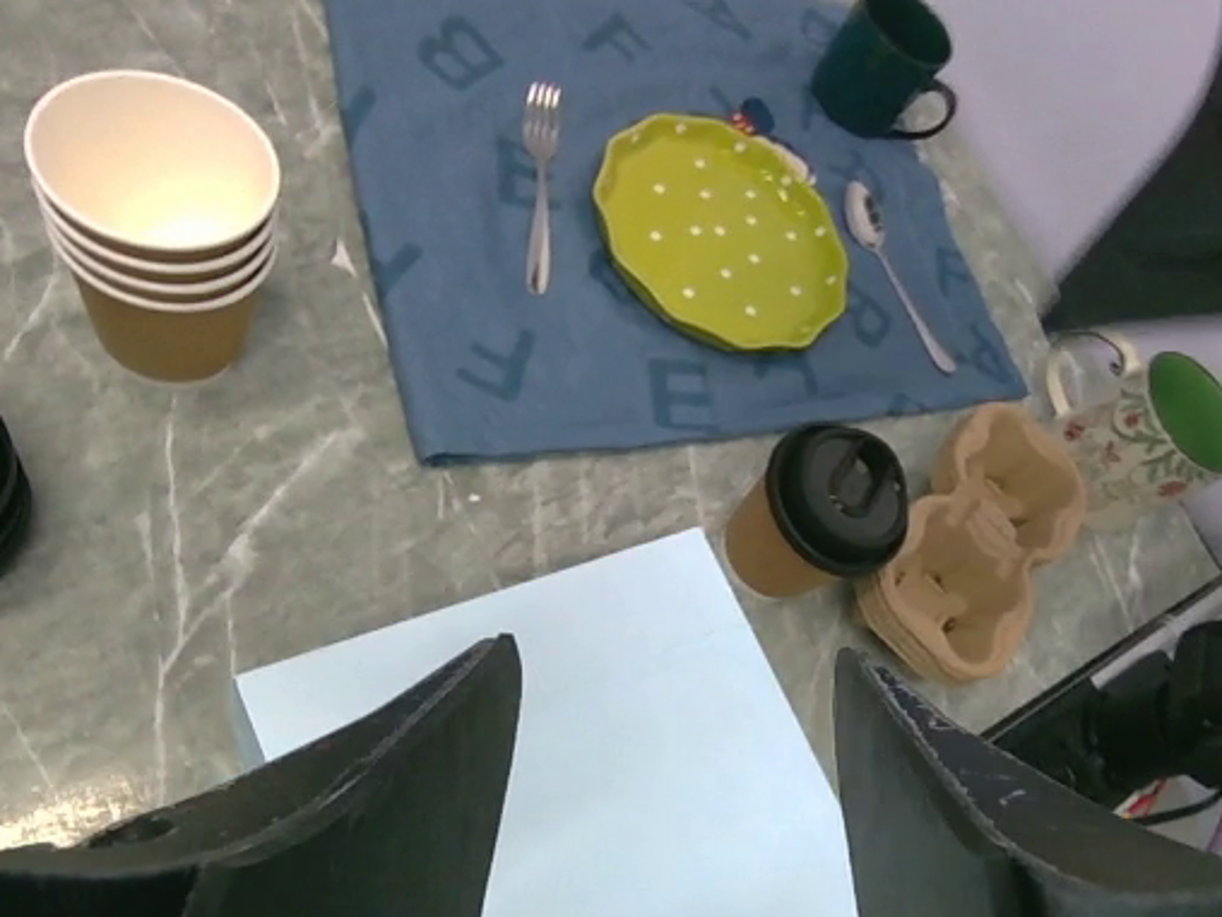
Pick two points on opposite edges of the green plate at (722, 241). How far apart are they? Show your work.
Real size ≈ 19.4 cm
Edges: (618, 135), (817, 334)
Size in pixels = √((817 − 618)² + (334 − 135)²) = 281 px
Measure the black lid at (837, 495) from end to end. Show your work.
Real size ≈ 8.2 cm
Edges: (837, 424), (837, 574)
Size in pixels = 574 − 424 = 150 px
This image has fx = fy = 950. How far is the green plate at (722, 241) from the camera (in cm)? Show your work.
Depth = focal length × real size ÷ size in pixels = 950 × 19.4 ÷ 281 = 65.6 cm
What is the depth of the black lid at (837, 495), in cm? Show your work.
Depth = focal length × real size ÷ size in pixels = 950 × 8.2 ÷ 150 = 51.9 cm
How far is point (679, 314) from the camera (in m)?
0.62
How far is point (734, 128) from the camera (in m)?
0.70
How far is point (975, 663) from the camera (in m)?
0.56
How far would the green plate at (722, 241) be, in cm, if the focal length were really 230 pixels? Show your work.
Depth = focal length × real size ÷ size in pixels = 230 × 19.4 ÷ 281 = 15.9 cm
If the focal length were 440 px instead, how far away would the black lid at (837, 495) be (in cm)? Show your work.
Depth = focal length × real size ÷ size in pixels = 440 × 8.2 ÷ 150 = 24.1 cm
